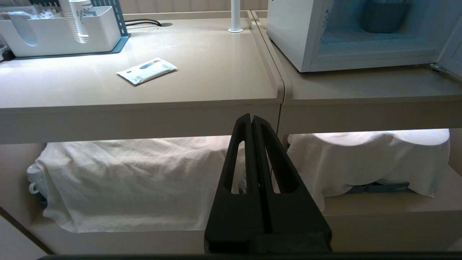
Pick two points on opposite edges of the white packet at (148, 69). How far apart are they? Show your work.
Physical size ≈ 12.1 cm
Edges: (125, 79), (169, 62)
Size in the image = √((169 − 125)² + (79 − 62)²) = 47 px
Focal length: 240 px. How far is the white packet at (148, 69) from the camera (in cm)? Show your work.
Depth = focal length × physical size / size in the image = 240 × 12.1 / 47 = 61.8 cm
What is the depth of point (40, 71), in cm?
62.7
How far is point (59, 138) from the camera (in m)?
0.549
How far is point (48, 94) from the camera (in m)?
0.531
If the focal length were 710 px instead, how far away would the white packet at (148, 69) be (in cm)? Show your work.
Depth = focal length × physical size / size in the image = 710 × 12.1 / 47 = 182.8 cm
